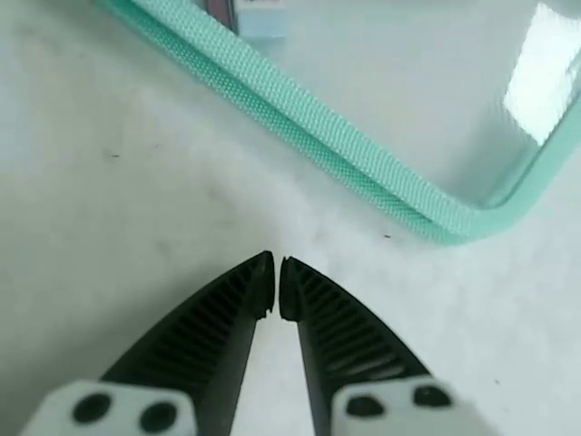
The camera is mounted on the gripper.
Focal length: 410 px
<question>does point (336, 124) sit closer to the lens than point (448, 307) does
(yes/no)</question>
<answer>yes</answer>
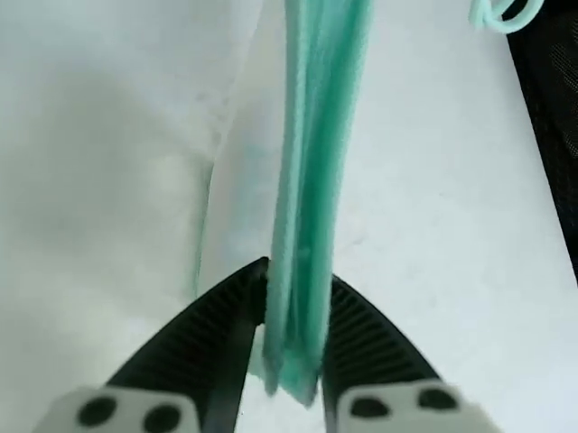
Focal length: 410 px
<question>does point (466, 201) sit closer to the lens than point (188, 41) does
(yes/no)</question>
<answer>no</answer>
